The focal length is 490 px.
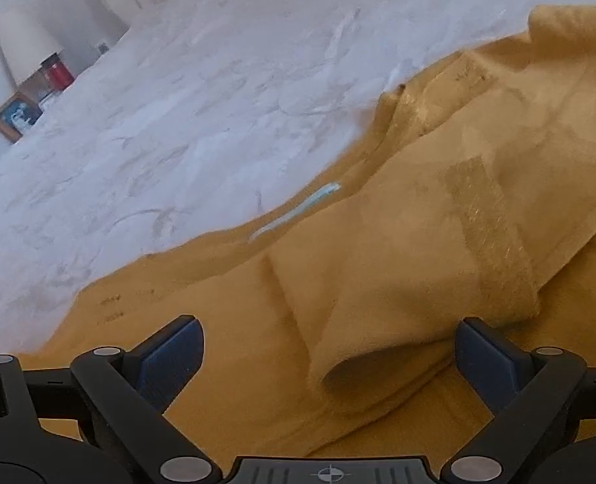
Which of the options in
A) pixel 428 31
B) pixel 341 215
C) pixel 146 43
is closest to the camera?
pixel 341 215

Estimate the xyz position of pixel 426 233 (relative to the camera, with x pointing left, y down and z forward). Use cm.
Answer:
(-4.5, -0.3, 16.9)

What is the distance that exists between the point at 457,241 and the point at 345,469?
4.41 inches

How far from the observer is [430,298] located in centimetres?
14.3

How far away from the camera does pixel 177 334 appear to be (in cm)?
11.9

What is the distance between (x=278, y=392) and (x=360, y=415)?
33mm

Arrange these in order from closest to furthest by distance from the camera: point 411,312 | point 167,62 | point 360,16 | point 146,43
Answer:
1. point 411,312
2. point 360,16
3. point 167,62
4. point 146,43

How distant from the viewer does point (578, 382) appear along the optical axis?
8.1 centimetres

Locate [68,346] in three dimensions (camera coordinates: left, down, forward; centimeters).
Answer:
(12.6, 5.8, 24.6)

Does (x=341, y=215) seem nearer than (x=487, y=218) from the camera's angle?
No

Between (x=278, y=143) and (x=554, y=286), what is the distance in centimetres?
20.5

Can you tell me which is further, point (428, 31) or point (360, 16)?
point (360, 16)

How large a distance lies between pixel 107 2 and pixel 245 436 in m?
1.47

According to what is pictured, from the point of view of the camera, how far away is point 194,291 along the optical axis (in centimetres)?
22.9

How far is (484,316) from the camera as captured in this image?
0.14 meters

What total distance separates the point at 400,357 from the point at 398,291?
0.02 m

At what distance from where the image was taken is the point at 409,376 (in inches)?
5.49

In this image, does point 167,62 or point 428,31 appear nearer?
point 428,31

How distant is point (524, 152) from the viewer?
0.615 ft

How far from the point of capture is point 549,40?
9.12 inches

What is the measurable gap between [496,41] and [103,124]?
488 millimetres

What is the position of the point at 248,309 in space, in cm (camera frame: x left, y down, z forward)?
(2.1, 2.8, 20.2)

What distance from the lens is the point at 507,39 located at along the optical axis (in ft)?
0.83
